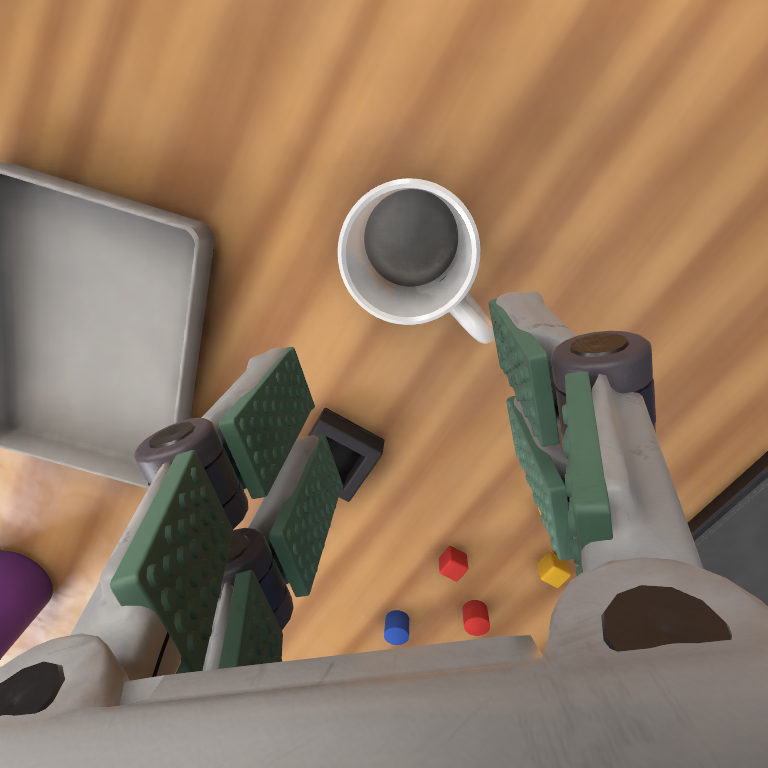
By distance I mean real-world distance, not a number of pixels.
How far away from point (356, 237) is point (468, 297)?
77 mm

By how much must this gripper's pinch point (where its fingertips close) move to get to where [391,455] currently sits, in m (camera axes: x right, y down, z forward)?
(-0.001, 0.043, 0.236)

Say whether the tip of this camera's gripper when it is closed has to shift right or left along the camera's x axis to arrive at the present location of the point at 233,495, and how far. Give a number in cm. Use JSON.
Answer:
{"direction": "left", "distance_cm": 3.8}

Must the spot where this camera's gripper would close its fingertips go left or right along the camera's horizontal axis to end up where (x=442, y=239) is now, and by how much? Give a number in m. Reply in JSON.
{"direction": "right", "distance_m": 0.030}

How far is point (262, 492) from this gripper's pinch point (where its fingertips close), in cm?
4.3

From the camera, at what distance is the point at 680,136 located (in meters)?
0.268

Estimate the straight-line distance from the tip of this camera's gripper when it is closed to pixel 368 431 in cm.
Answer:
22.9

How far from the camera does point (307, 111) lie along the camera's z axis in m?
0.276

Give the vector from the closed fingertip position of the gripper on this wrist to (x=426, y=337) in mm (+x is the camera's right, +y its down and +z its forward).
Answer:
(23, -44, 197)

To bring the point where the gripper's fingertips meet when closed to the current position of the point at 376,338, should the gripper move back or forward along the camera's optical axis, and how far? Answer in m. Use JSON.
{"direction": "forward", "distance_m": 0.200}

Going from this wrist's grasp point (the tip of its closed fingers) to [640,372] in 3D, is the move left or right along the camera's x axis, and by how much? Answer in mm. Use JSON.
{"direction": "right", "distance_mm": 35}

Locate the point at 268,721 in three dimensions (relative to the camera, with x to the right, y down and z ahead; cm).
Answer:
(-0.8, 2.4, 3.4)

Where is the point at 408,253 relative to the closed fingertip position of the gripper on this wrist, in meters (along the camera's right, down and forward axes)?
(0.009, -0.093, 0.170)

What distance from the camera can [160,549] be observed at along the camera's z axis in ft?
0.216

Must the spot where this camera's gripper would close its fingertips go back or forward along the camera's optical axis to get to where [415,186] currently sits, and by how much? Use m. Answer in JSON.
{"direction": "forward", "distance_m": 0.093}

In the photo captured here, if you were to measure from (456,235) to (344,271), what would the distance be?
0.296ft

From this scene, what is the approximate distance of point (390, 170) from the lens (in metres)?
0.285

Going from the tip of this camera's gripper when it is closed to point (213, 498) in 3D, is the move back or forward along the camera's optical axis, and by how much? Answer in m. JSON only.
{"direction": "back", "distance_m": 0.038}

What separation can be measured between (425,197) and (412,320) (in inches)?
3.46

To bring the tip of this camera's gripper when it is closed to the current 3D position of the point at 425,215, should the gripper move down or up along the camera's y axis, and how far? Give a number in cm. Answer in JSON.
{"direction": "up", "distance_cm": 11.4}
